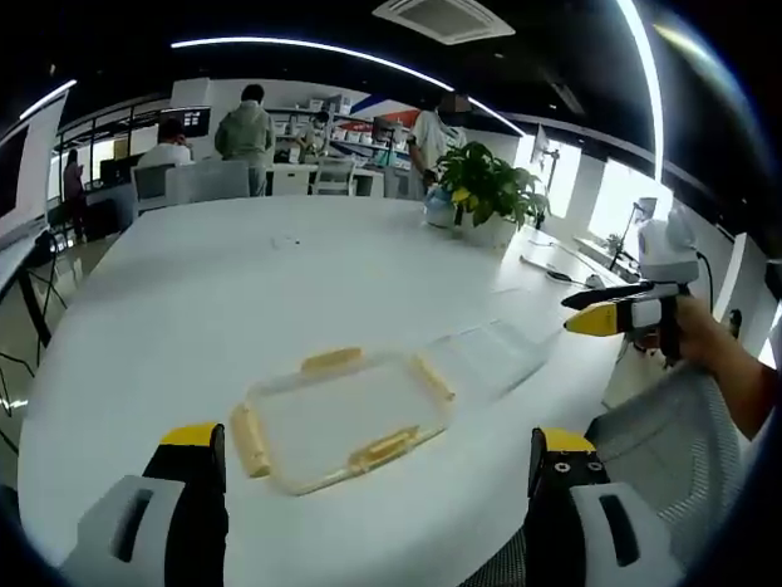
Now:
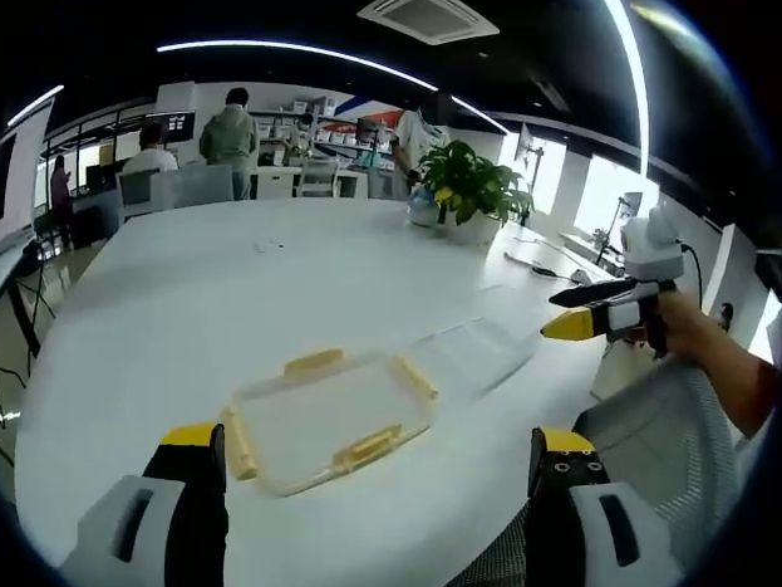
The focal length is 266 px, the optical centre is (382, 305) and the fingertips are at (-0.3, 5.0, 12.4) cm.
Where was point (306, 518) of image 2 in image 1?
[317, 517]
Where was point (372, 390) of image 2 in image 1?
[389, 390]
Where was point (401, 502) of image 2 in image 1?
[415, 503]
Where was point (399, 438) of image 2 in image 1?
[416, 438]
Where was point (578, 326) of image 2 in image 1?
[601, 321]
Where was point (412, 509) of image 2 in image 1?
[425, 511]
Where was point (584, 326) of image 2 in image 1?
[608, 321]
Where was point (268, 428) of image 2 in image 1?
[283, 426]
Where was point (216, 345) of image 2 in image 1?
[232, 340]
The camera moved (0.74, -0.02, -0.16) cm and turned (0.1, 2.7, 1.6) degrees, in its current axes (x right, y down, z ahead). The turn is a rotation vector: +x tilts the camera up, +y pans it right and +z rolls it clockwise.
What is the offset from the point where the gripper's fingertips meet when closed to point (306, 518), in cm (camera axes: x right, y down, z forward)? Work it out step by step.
Match in image 1: (317, 517)
Lens distortion: too large to triangulate
Depth by eye ≈ 13.7 cm
Right of the camera ≈ -5.3 cm
Down from the camera ≈ 15.0 cm
From the fingertips = (right, down, depth) - fingertips = (-5.3, 15.0, 13.7) - (-0.3, 5.0, 12.4) = (-5.0, 10.0, 1.3) cm
Between the fingers? no
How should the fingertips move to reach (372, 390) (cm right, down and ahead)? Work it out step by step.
Match in image 1: (389, 390)
Lens distortion: small
Corrected for the turn = (389, 390) rotated by (-0.1, -2.7, -1.6) degrees = (379, 390)
Shift in x = 379 - 372 = 7 px, too small to triangulate
Depth by eye ≈ 25.9 cm
Right of the camera ≈ -1.0 cm
Down from the camera ≈ 8.5 cm
From the fingertips = (right, down, depth) - fingertips = (-1.0, 8.5, 25.9) - (-0.3, 5.0, 12.4) = (-0.7, 3.5, 13.5) cm
Between the fingers? no
